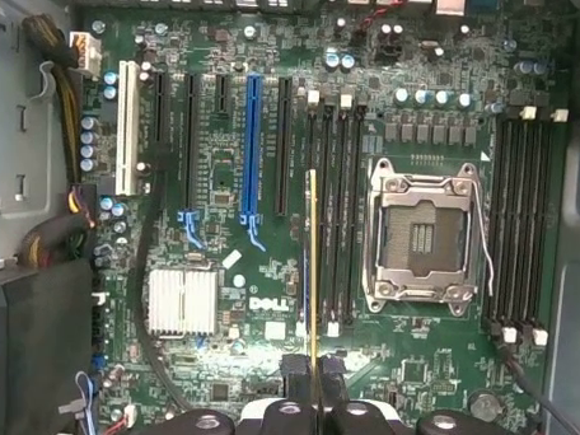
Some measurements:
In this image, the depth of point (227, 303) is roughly 34 cm.
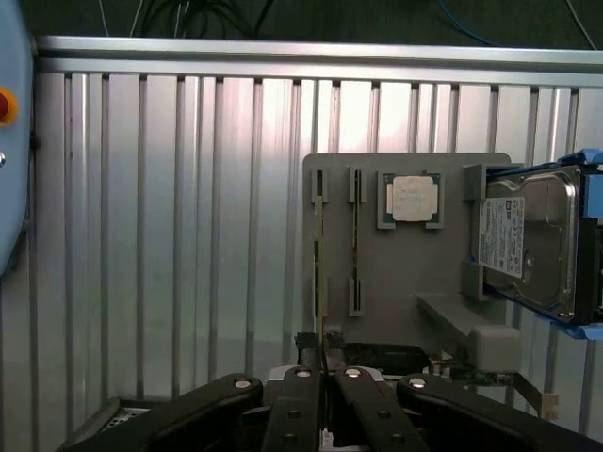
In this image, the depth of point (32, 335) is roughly 39 cm.
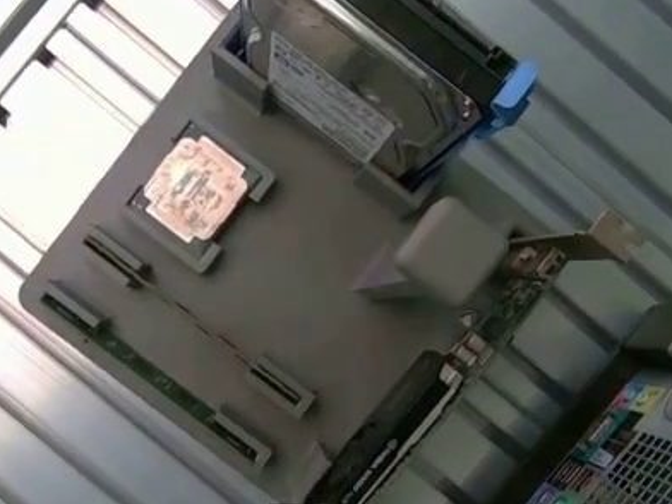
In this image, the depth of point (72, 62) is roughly 37 cm.
